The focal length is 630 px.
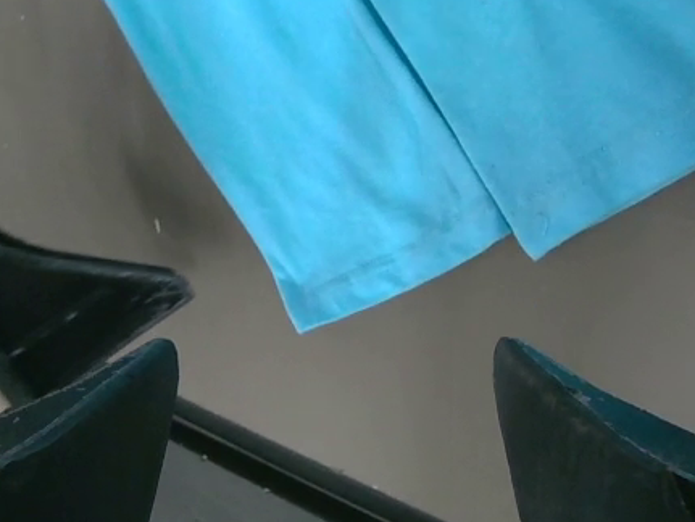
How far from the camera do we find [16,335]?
263 mm

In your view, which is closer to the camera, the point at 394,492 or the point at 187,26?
the point at 187,26

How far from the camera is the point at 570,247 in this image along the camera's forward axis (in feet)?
0.779

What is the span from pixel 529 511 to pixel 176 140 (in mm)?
266

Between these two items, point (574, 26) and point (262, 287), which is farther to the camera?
point (262, 287)

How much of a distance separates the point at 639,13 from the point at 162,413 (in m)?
0.181

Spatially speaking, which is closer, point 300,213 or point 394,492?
point 300,213

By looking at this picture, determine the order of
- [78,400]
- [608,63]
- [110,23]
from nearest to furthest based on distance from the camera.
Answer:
1. [78,400]
2. [608,63]
3. [110,23]

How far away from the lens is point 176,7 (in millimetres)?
292

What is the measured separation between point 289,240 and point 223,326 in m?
0.083

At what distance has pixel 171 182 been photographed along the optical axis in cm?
34.1

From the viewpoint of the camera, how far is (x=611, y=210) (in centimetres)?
21.9

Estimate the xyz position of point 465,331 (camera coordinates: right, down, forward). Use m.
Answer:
(0.051, 0.031, 0.275)

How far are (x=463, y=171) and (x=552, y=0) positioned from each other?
6.8 cm

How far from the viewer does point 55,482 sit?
0.085 m

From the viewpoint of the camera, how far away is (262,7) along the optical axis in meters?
0.269

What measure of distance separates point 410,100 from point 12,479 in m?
0.205

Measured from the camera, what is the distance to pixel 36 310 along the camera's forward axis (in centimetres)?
26.6

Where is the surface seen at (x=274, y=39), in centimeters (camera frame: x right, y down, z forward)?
(-3.1, -9.5, 27.1)

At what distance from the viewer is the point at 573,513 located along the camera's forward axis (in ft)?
0.325

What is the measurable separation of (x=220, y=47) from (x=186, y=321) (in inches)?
6.48

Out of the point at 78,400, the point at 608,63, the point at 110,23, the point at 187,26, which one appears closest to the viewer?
the point at 78,400

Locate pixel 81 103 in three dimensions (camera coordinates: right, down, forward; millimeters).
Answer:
(-151, -89, 359)
